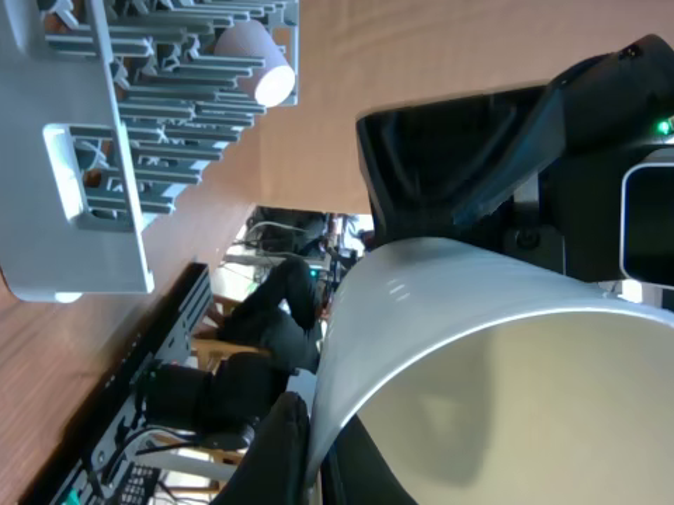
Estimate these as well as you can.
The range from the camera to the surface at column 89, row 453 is 375 millimetres.
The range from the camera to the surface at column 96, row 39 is 211 millimetres.
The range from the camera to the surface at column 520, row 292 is 77 millimetres.
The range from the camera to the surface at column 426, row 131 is 148 millimetres.
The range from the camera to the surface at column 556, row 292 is 77 millimetres.
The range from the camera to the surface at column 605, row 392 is 118 millimetres.
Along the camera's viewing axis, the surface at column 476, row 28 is 752 millimetres out.
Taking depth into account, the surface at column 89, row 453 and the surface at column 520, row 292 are 419 millimetres apart.
